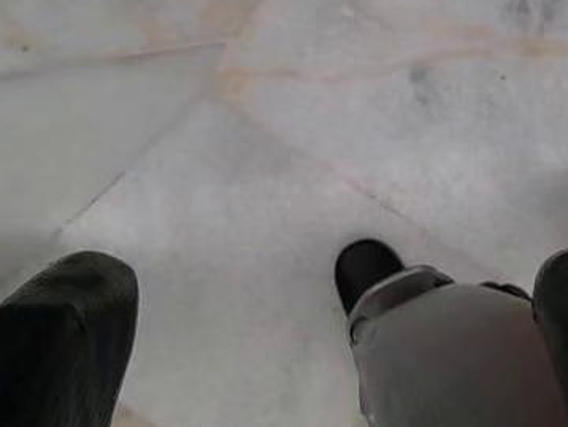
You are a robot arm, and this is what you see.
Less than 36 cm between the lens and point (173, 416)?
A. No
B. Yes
A.
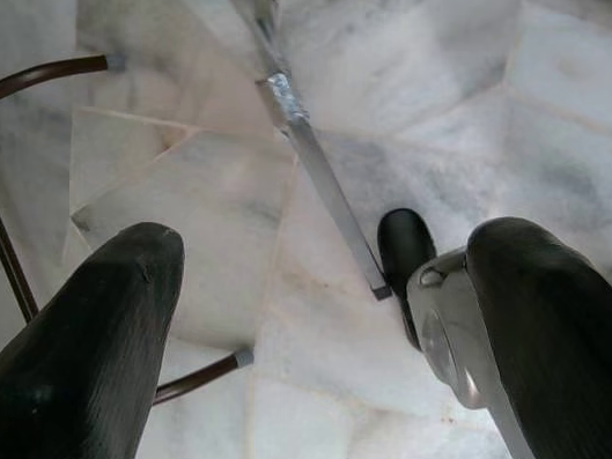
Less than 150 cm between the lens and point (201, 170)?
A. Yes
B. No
A.
